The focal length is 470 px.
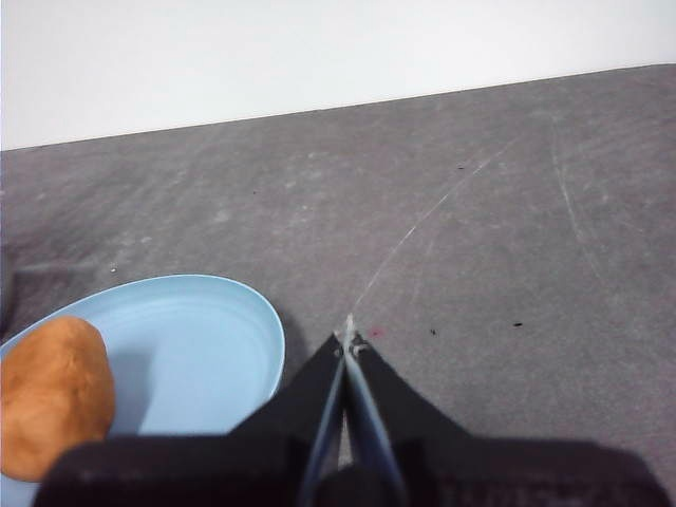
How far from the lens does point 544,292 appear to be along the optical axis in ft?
1.058

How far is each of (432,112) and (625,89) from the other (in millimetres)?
250

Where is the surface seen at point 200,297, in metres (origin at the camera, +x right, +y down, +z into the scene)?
(-0.107, 0.033, 0.349)

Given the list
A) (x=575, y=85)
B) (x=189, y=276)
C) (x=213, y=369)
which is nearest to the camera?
(x=213, y=369)

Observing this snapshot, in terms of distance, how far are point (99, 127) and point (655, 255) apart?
803mm

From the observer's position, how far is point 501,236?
387mm

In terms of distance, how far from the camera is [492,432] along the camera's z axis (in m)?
0.241

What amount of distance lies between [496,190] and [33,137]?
0.772 meters

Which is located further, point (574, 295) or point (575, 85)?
point (575, 85)

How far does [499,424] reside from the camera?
244 mm

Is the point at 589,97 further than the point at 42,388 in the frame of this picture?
Yes

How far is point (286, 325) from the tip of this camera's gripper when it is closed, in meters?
0.204

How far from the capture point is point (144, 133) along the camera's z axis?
0.777m

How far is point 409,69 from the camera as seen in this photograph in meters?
0.714

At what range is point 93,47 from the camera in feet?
2.375

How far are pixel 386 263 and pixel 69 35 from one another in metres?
0.655

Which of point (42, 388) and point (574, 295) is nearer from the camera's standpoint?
point (42, 388)

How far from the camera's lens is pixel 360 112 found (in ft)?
2.342

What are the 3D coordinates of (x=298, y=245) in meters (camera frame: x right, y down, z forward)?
(-0.042, -0.006, 0.417)

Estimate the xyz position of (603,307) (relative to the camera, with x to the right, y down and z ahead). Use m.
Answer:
(0.162, 0.035, 0.302)

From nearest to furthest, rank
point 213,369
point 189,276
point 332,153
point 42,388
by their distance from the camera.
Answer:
point 42,388 < point 213,369 < point 189,276 < point 332,153

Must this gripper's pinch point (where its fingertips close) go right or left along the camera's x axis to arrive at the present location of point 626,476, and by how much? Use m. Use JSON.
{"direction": "right", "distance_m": 0.031}

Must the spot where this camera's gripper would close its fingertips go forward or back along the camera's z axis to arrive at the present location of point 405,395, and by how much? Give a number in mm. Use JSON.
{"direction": "back", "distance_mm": 41}

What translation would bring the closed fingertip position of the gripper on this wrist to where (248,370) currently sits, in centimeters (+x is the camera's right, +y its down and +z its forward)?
(-6.0, 4.6, 15.8)

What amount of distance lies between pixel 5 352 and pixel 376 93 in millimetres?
593

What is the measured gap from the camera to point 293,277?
378 millimetres

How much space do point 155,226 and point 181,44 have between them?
37.0cm
